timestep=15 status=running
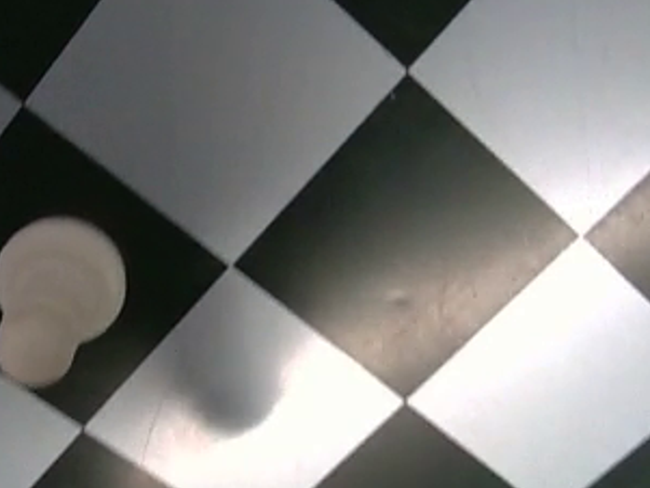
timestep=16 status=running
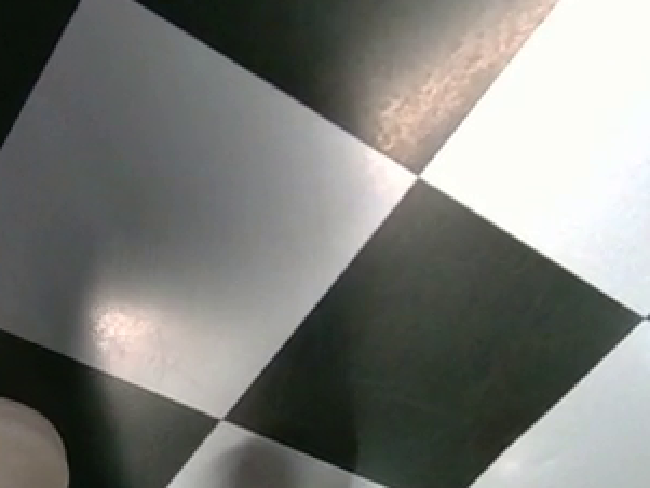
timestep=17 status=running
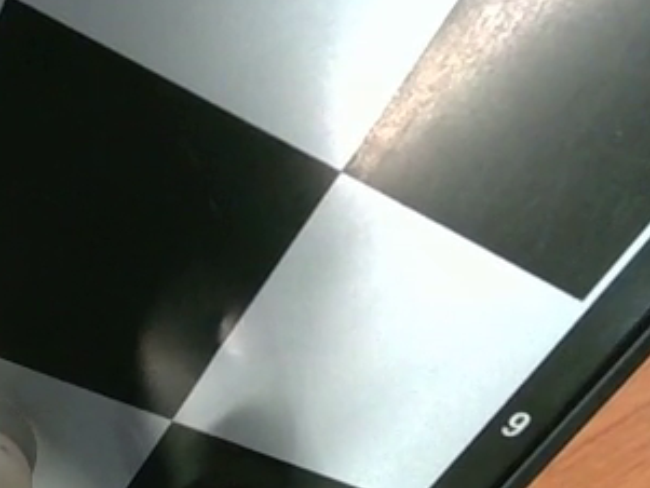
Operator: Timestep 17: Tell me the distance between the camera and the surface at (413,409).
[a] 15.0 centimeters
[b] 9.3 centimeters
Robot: b
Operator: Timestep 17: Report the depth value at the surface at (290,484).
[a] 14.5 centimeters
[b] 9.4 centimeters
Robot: b
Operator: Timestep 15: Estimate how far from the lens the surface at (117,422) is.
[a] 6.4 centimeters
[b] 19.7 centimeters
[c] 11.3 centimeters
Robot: c
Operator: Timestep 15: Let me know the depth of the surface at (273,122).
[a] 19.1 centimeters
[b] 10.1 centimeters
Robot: b
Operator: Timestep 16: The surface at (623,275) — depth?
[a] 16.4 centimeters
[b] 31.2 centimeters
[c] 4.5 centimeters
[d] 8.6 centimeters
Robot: d
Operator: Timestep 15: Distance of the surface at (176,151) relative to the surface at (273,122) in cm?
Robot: 1.2 centimeters
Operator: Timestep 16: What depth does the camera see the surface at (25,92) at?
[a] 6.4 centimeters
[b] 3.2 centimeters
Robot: a
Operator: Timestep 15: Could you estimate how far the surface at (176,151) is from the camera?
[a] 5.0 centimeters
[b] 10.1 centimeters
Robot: b
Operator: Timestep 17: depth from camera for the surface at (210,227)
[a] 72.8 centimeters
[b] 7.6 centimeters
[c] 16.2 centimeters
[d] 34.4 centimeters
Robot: b
